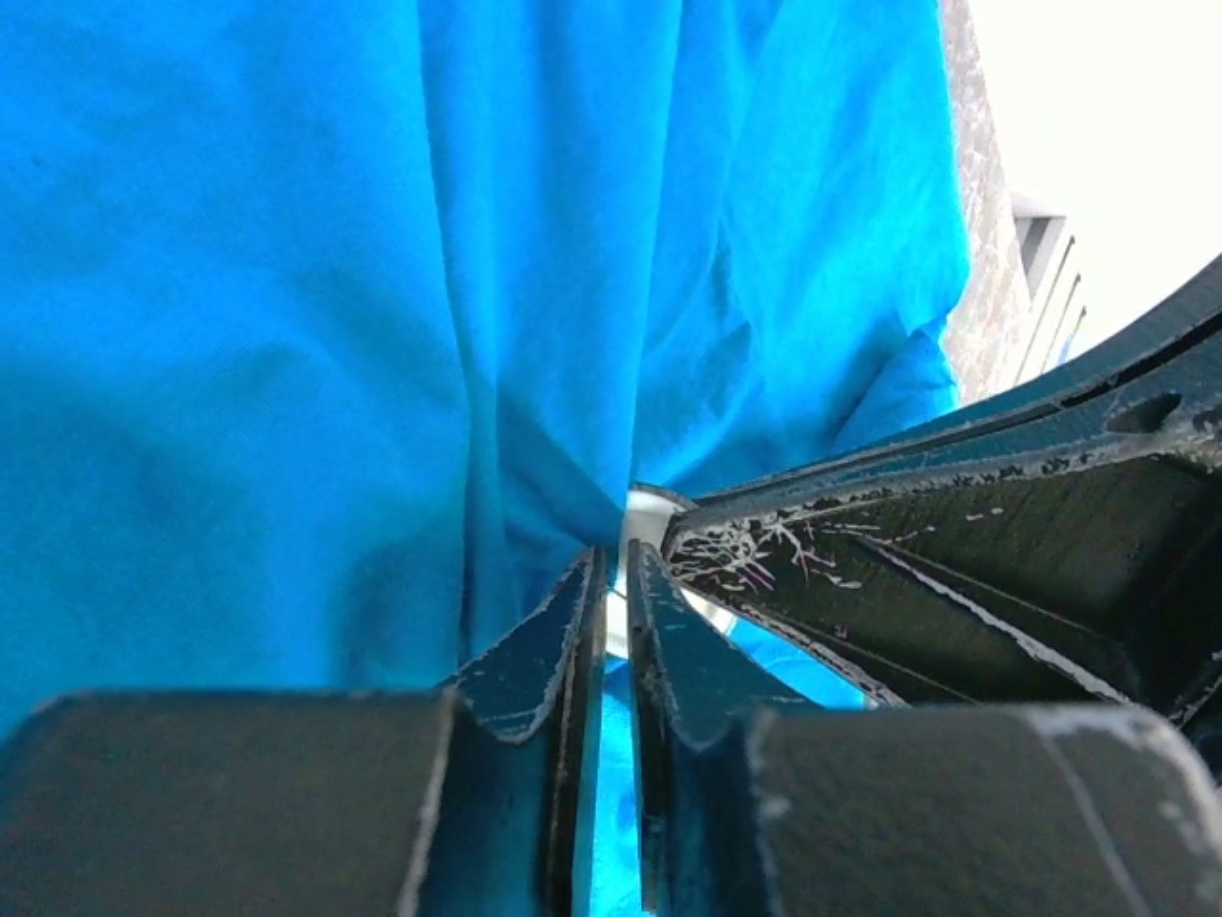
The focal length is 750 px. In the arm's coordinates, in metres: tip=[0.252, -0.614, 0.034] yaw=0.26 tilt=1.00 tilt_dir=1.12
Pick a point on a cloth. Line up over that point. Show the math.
Cloth: at (379, 281)
Where the gripper would land: (613, 555)
Gap right in the picture ≈ -0.045 m
Gap up in the picture ≈ 0.051 m
Picture right, in the arm's axes = (cos(yaw), sin(yaw)) = (cos(0.26), sin(0.26)) = (0.966, 0.257)
Picture up, in the arm's axes = (-sin(yaw), cos(yaw)) = (-0.257, 0.966)
Move = gap right × picture right + gap up × picture up = -0.045 × (0.966, 0.257) + 0.051 × (-0.257, 0.966) = (-0.057, 0.038) m
Goal = tip + move = (0.252, -0.614) + (-0.057, 0.038) = (0.195, -0.576) m
Distance to move = √((-0.057)² + 0.038²) = 0.069 m
Already lined up (within 0.02 m)? 0.069 ≥ 0.02, so no
